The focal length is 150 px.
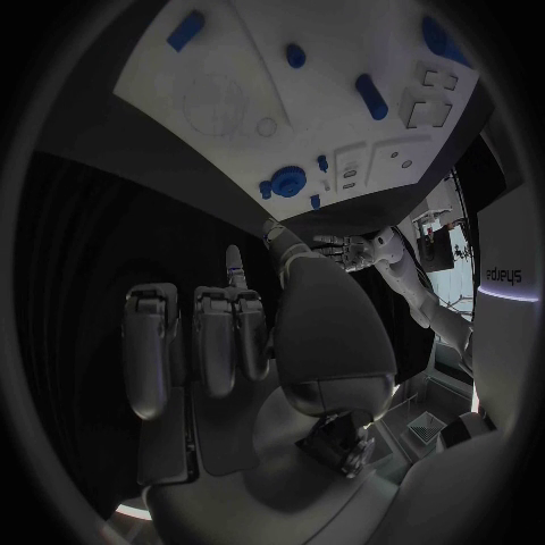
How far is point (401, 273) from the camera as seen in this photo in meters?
0.367

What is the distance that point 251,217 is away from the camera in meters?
0.371

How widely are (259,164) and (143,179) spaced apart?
180mm

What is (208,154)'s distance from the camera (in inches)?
6.64

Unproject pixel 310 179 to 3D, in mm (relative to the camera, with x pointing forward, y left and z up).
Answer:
(253, -77, 134)

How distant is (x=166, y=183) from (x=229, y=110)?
14.6 cm

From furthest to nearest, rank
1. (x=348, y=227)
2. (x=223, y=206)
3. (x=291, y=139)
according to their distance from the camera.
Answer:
(x=348, y=227), (x=223, y=206), (x=291, y=139)

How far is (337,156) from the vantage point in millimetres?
189

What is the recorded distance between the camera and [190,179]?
0.206 meters

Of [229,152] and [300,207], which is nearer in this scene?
[229,152]

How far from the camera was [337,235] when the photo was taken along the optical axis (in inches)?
24.48

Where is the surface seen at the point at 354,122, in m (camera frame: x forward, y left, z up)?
(0.138, -0.108, 0.151)

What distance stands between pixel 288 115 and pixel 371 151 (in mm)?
156

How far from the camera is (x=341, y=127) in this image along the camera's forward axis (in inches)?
5.86

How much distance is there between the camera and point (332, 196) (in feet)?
1.027

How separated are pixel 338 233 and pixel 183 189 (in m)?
0.578

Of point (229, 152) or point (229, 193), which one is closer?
point (229, 152)

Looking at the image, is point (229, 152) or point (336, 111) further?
point (229, 152)

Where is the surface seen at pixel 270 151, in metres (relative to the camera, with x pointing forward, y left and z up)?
(0.184, -0.004, 0.131)

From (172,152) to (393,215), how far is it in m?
0.658

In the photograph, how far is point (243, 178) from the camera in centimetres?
22.8

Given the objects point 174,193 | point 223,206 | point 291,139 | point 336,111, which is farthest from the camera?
point 223,206

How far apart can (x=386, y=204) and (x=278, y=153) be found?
1.286ft
